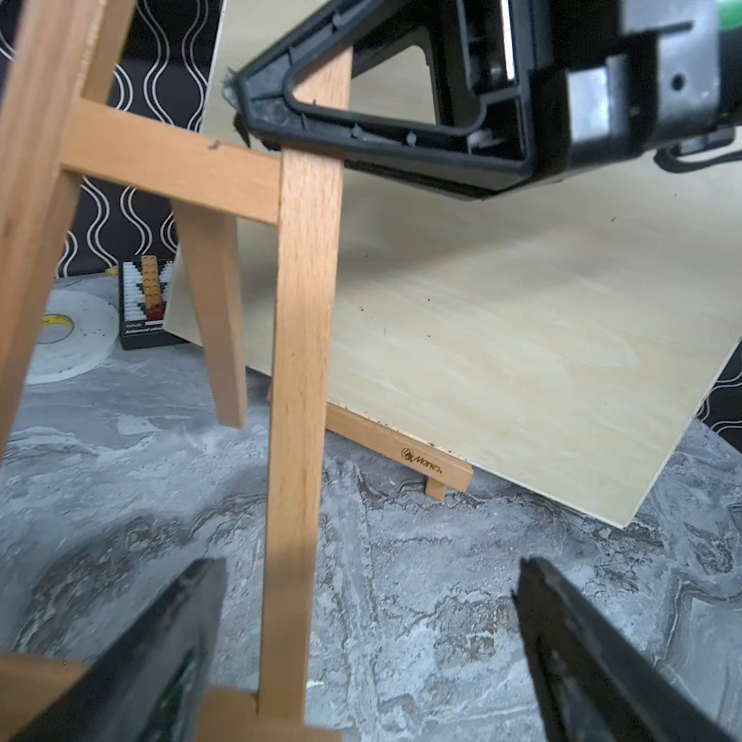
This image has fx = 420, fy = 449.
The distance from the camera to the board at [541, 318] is 32.7 cm.
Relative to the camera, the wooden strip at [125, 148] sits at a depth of 12.9 cm.
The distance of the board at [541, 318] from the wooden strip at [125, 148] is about 29.0 cm.
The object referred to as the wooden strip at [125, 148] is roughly 6.5 cm long.
